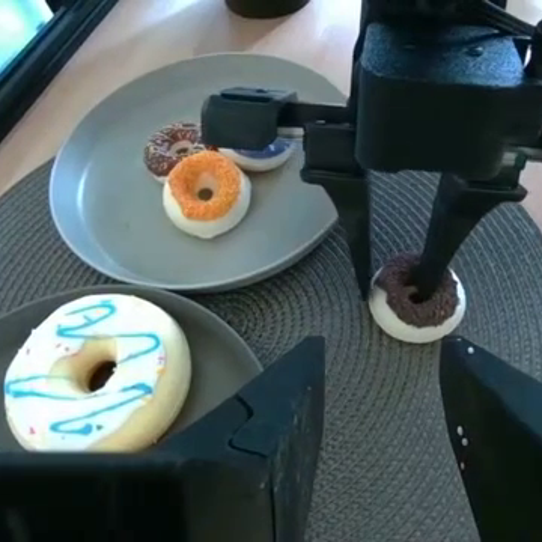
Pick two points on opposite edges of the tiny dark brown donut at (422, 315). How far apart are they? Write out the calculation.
Actual size ~ 4.3 cm
Opposite edges: (379, 271), (454, 312)
Apparent size = sqrt((454 - 379)**2 + (312 - 271)**2) = 85 px
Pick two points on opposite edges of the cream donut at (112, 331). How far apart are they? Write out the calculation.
Actual size ~ 8.2 cm
Opposite edges: (6, 372), (190, 372)
Apparent size = 190 - 6 = 184 px
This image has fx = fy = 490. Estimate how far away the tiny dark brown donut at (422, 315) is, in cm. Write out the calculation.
Depth = focal length * actual size / apparent size = 490 * 4.3 / 85 = 24.8 cm
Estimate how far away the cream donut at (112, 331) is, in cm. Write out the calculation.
Depth = focal length * actual size / apparent size = 490 * 8.2 / 184 = 21.8 cm
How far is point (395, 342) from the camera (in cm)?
25.4
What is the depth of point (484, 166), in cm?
15.3
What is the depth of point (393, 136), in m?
0.148
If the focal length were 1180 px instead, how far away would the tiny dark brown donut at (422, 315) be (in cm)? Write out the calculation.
Depth = focal length * actual size / apparent size = 1180 * 4.3 / 85 = 59.7 cm
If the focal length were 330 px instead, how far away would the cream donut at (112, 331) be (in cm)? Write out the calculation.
Depth = focal length * actual size / apparent size = 330 * 8.2 / 184 = 14.7 cm
